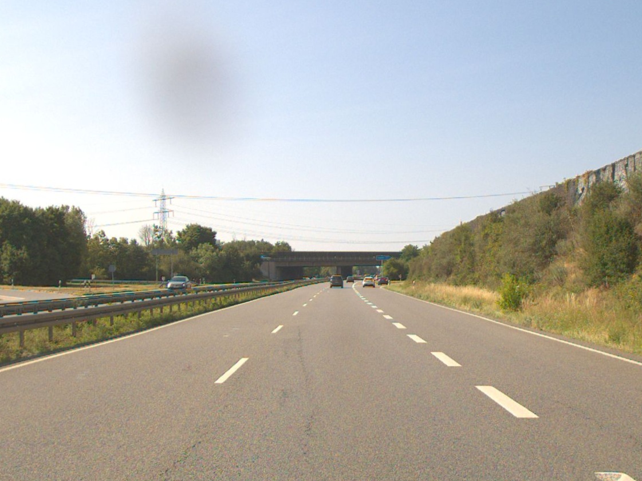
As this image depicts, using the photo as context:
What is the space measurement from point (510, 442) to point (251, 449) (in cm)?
243

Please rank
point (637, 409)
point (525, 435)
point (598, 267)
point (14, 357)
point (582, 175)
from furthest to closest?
point (582, 175) → point (598, 267) → point (14, 357) → point (637, 409) → point (525, 435)

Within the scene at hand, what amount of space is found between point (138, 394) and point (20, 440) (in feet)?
11.5

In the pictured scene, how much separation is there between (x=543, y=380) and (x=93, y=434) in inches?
297

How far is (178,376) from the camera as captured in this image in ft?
47.4

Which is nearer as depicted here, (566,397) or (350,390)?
(566,397)

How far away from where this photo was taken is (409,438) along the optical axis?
28.6ft

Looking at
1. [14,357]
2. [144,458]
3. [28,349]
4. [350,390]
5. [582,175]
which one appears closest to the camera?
[144,458]

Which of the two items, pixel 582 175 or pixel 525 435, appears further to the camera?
pixel 582 175

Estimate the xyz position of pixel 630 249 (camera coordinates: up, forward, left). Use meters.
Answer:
(-0.30, 34.48, -11.67)

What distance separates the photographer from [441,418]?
1009 centimetres

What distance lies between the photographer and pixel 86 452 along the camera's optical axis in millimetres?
8168

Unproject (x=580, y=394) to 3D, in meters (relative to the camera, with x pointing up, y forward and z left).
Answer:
(-1.96, 12.14, -3.45)

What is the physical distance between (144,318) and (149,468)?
26.7 metres

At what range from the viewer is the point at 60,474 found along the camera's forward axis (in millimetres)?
7329

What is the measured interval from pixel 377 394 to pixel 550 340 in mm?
11792

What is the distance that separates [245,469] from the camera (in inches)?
292

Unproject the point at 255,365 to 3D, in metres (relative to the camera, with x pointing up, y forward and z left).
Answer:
(-2.08, 16.09, 1.14)

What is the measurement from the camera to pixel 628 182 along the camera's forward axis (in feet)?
130

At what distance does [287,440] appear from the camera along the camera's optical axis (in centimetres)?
869

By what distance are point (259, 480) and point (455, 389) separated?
6.33 meters

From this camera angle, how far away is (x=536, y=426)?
9.46m
